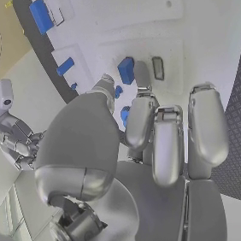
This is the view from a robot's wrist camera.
Measured in 3D, the distance from the point at <19, 105> to the point at <67, 40> is 146.7 centimeters.
Between the peg at <126, 68> and the point at <169, 56>, the distance is 4.8 centimeters.
Seen from the camera, of the point at <67, 40> and the peg at <126, 68> the further one is the point at <67, 40>.
The real-world distance between the point at <169, 58> and the point at <151, 58> is approximately 2.0 centimeters.
Of the point at <19, 105> and the point at <169, 58>, the one sitting further away is the point at <19, 105>.
The actual distance between the point at <179, 75> and the point at <178, 73> is close to 0.2 centimeters.
The point at <178, 73> has a depth from the camera of 10.3 centimeters.
